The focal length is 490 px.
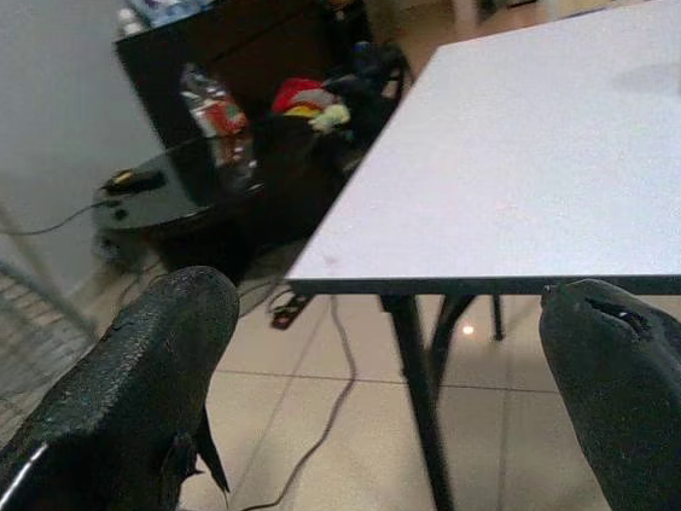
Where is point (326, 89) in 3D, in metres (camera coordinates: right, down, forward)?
(-0.039, -0.471, 1.398)

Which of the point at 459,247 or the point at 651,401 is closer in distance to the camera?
the point at 651,401

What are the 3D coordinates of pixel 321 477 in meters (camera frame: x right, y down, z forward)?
(-0.035, 0.424, 0.938)

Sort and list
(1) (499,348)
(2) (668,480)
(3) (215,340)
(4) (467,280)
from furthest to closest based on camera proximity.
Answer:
1. (1) (499,348)
2. (4) (467,280)
3. (3) (215,340)
4. (2) (668,480)

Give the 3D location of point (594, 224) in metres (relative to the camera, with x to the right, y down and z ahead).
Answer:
(0.180, -0.022, 0.345)

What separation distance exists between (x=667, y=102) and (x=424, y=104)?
27.7cm

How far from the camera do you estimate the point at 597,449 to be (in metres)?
0.079

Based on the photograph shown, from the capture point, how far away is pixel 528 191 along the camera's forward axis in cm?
40.2

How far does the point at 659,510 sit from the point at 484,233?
323mm

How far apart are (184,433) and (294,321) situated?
49.89 inches

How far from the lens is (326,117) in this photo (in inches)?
54.50

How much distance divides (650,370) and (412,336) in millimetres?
375

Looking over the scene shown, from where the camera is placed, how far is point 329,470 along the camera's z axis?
94.4 cm

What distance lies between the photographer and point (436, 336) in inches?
22.69

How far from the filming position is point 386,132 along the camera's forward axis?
598mm

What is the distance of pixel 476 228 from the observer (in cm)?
38.2

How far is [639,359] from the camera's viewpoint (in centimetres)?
7.0

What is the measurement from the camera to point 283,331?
1307mm

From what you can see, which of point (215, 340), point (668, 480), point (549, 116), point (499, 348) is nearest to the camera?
point (668, 480)

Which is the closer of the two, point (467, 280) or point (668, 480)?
point (668, 480)

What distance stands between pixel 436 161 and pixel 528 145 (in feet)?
0.288

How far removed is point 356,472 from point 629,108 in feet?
2.480

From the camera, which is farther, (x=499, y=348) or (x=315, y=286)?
(x=499, y=348)
